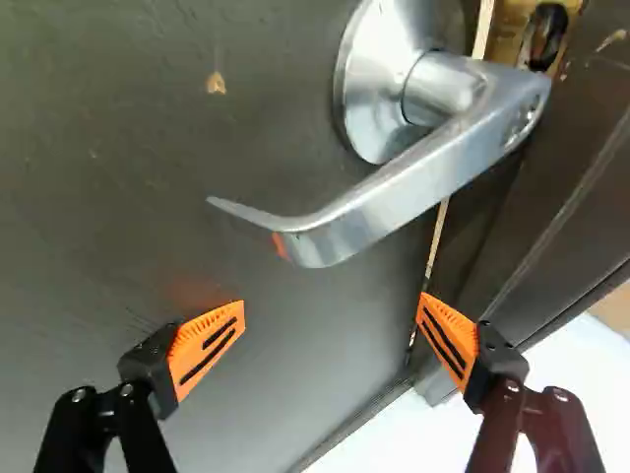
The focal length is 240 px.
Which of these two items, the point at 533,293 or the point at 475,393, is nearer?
the point at 475,393

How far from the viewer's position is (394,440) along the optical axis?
2.495ft

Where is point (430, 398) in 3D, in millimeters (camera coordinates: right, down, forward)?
(337, 482, 736)

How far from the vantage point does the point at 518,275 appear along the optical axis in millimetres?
204

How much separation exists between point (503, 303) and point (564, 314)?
0.168ft

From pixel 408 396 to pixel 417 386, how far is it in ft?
0.293

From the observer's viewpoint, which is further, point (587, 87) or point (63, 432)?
point (587, 87)

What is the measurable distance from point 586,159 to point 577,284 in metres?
0.099

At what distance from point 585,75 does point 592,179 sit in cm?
5.6

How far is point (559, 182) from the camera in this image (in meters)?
0.139

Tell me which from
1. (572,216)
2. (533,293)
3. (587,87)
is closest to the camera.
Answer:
(587,87)

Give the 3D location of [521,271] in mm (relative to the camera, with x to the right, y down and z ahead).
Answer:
(169, 22, 199)

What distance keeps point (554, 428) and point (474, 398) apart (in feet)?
0.103

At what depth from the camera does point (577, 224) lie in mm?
146

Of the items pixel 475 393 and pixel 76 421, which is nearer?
pixel 76 421

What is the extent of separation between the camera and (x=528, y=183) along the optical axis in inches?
6.06

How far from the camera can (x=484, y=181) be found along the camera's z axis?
0.594ft

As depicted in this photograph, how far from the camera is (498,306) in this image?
0.251 m

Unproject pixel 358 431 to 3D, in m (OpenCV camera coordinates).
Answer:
(0.120, 0.632, 0.796)

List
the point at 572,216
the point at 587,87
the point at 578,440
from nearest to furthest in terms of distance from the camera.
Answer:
1. the point at 578,440
2. the point at 587,87
3. the point at 572,216

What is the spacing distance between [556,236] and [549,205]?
27 mm

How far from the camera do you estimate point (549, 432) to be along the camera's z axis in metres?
0.090

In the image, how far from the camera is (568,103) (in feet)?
0.376
